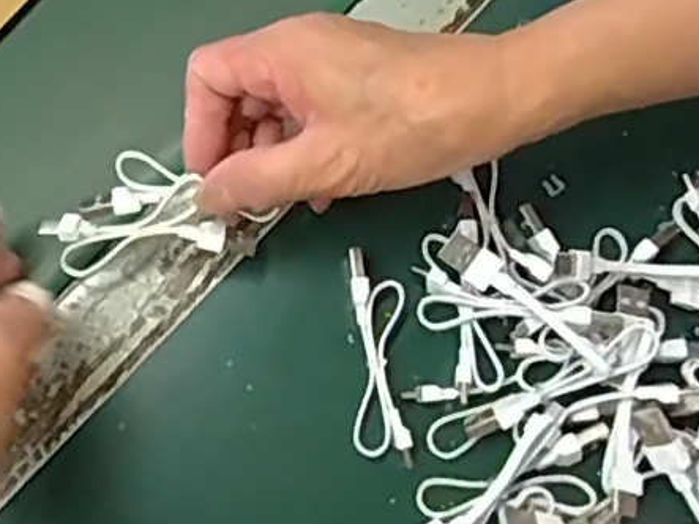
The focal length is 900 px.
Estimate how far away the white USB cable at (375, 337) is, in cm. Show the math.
Edges: (361, 250), (367, 458)
Actual size ≈ 7.9 cm
Size in pixels = √((367 − 361)² + (458 − 250)²) = 208 px
Depth = focal length × actual size / size in pixels = 900 × 7.9 / 208 = 34.2 cm
